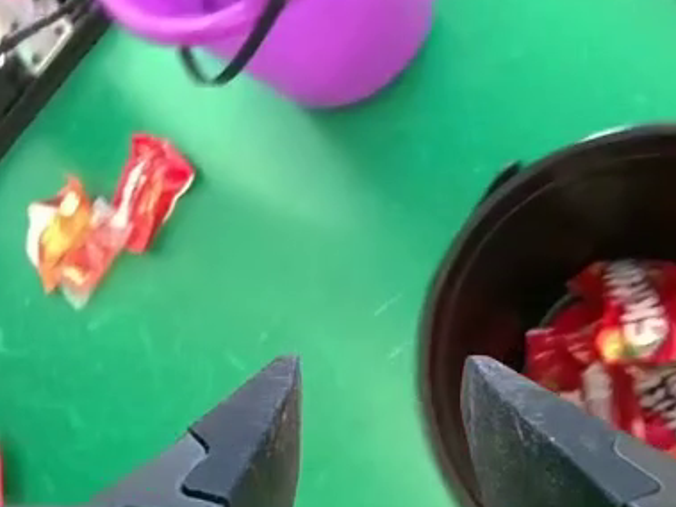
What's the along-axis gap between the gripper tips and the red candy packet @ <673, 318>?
About 10.1 centimeters along the axis.
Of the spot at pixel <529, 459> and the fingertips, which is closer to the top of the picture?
The fingertips are closer to the top edge than the spot at pixel <529, 459>.
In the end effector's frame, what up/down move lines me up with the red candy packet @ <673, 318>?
The gripper should go 2.9 centimeters down.
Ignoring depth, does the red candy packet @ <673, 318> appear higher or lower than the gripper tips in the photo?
In the photo, the red candy packet @ <673, 318> appears higher than the gripper tips.
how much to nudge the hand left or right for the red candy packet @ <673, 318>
Looks like 11.1 centimeters right.
